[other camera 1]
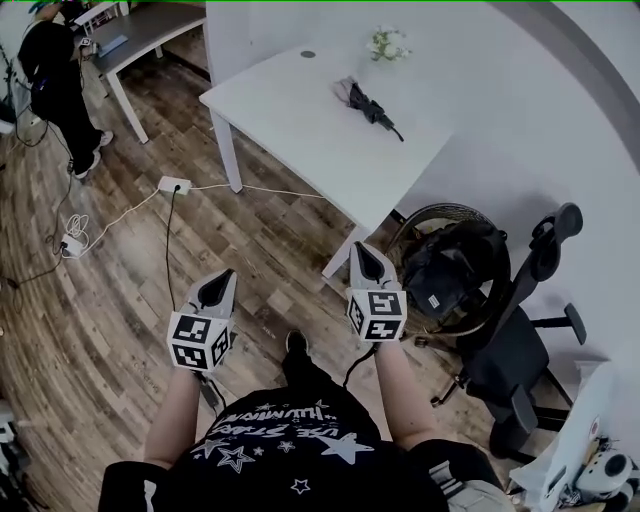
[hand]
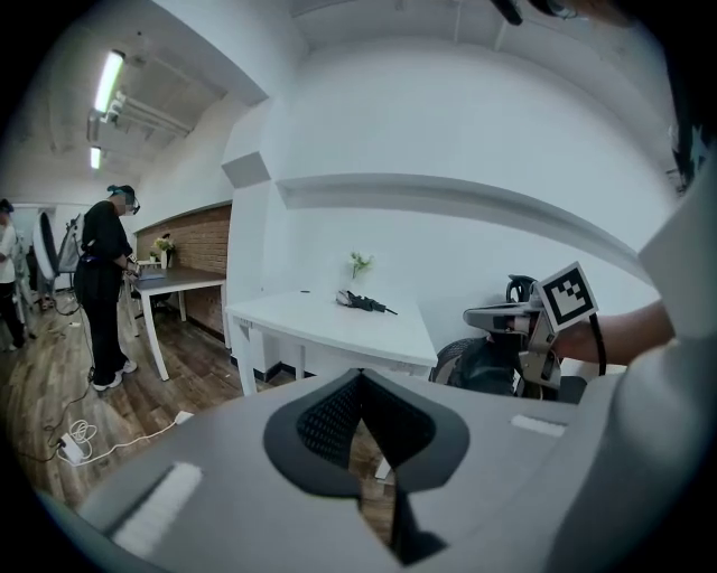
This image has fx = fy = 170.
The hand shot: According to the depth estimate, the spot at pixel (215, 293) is 57.8 inches from the camera.
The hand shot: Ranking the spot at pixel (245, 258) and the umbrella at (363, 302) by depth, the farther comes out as the spot at pixel (245, 258).
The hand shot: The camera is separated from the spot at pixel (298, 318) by 23.9 inches.
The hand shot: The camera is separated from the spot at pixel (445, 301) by 37.2 inches.
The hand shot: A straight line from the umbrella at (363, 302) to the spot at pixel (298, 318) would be 12.9 inches long.
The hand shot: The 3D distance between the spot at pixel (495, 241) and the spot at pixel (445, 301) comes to 19.0 inches.
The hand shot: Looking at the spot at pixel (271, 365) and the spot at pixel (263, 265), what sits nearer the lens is the spot at pixel (263, 265).
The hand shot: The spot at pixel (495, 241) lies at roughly 32.7 inches from the camera.
